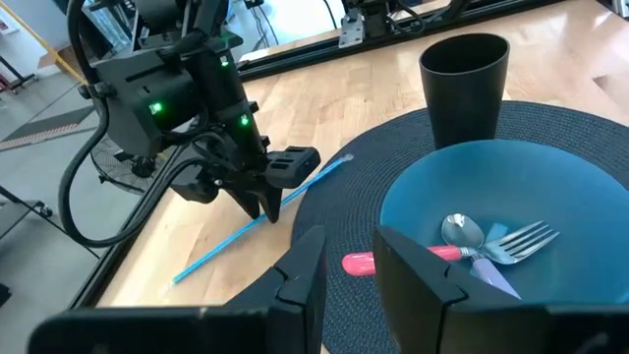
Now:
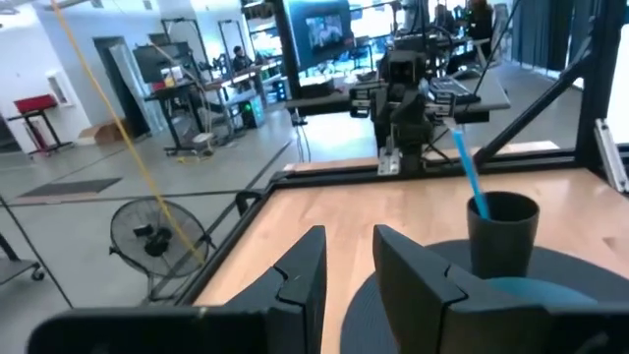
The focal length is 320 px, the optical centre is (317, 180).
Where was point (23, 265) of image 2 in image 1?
[27, 205]
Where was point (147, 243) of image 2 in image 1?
[133, 166]
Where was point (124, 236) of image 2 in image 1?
[108, 163]
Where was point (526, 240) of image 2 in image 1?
[493, 91]
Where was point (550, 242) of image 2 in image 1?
[532, 94]
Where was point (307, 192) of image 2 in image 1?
[264, 82]
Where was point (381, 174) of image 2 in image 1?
[343, 46]
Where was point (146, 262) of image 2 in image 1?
[139, 183]
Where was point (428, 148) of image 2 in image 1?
[394, 7]
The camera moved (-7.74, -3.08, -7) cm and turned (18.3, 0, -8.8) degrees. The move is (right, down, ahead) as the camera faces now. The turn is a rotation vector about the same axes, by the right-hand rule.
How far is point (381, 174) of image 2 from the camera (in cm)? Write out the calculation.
Match in image 1: (343, 46)
Lens distortion: small
With the camera's turn undone = (343, 46) rotated by (-18.3, 0, 8.8) degrees = (352, 160)
Shift in x = 352 - 381 = -29 px
Pixels from centre = 352 - 317 = 35 px
Depth = (focal length · move right - pixels from centre · move ahead) / shift = (320 · (-7.74) - 35 · (-7)) / (-29) = (-2476.8 - (-245)) / (-29) = -2231.8 / (-29) = 77.0 cm
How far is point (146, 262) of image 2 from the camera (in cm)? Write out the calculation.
Match in image 1: (139, 183)
Lens distortion: small
With the camera's turn undone = (139, 183) rotated by (-18.3, 0, 8.8) degrees = (125, 259)
Shift in x = 125 - 146 = -21 px
Pixels from centre = 125 - 317 = -192 px
Depth = (focal length · move right - pixels from centre · move ahead) / shift = (320 · (-7.74) - (-192) · (-7)) / (-21) = (-2476.8 - 1344) / (-21) = -3820.8 / (-21) = 181.9 cm
